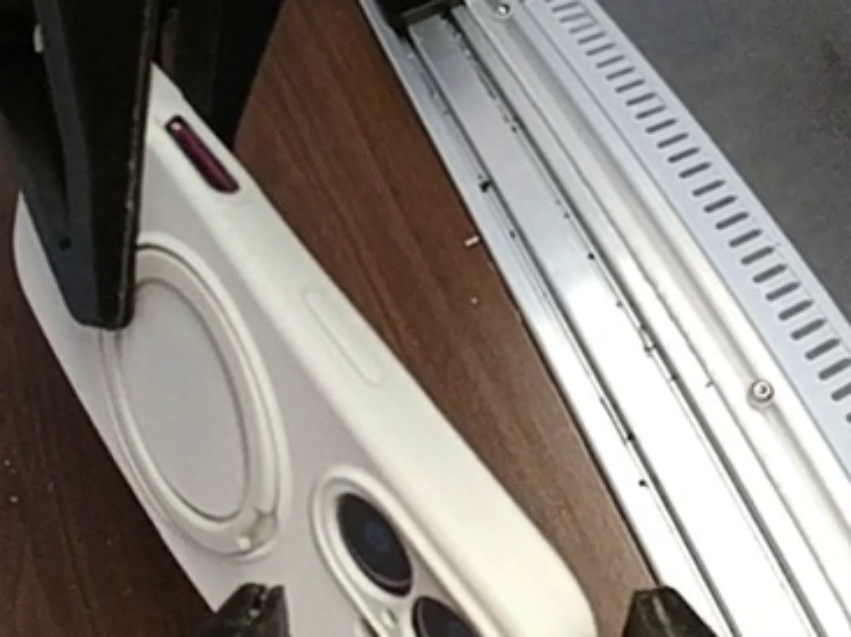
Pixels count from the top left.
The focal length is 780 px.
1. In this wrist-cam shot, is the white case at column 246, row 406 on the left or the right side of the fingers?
It's left for the white case at column 246, row 406.
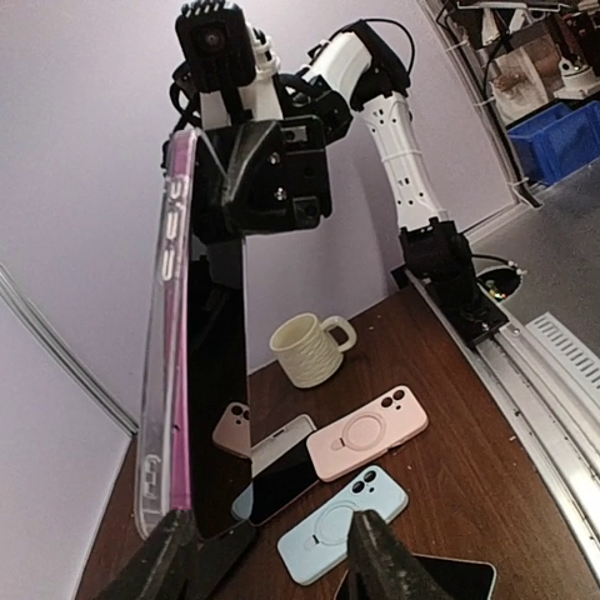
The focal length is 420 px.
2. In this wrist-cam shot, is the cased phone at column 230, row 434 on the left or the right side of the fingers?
It's left for the cased phone at column 230, row 434.
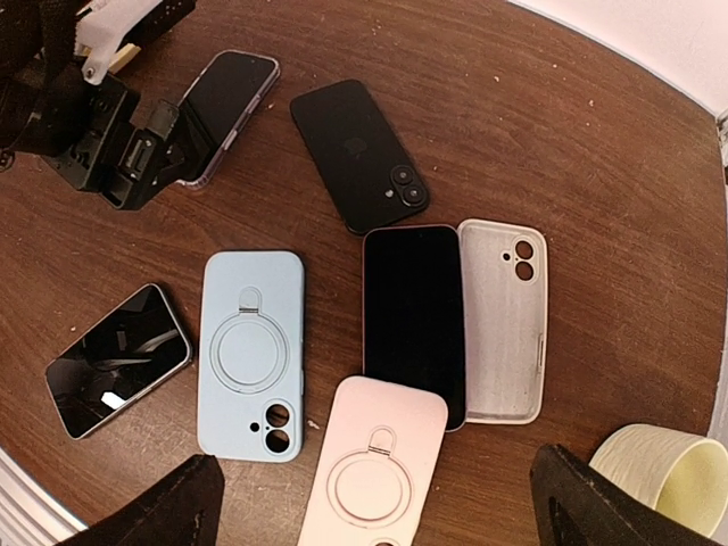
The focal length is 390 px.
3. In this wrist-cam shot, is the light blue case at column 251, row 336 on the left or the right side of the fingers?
It's left for the light blue case at column 251, row 336.
